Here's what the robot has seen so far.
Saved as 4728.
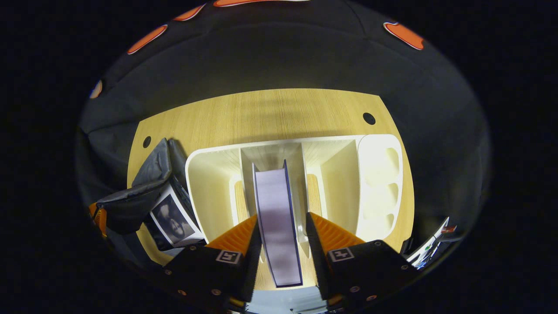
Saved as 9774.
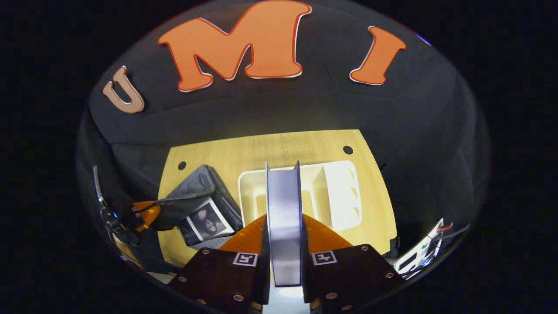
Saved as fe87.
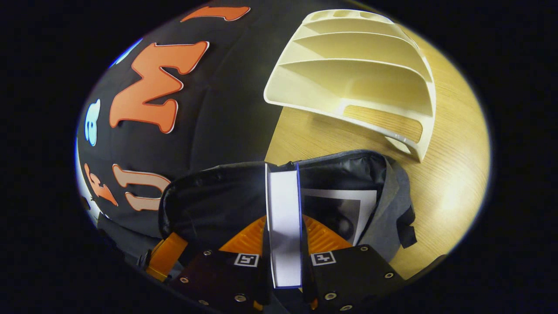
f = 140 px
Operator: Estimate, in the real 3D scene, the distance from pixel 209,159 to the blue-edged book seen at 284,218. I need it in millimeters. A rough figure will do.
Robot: 489 mm
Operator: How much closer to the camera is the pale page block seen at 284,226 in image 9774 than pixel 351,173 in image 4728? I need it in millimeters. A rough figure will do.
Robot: 78 mm
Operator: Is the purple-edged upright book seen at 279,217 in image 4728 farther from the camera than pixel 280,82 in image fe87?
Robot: no
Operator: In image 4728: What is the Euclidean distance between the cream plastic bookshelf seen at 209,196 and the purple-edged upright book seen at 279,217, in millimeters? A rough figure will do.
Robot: 171 mm
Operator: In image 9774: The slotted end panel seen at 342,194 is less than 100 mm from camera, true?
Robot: no
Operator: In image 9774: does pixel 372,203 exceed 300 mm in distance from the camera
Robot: yes
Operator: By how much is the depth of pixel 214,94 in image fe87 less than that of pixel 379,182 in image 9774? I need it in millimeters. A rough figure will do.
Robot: 143 mm
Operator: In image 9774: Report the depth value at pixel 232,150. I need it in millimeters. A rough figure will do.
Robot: 670 mm
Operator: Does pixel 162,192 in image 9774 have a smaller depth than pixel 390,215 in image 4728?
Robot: no
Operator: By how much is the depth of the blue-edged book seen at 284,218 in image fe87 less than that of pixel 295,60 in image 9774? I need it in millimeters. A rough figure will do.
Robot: 159 mm
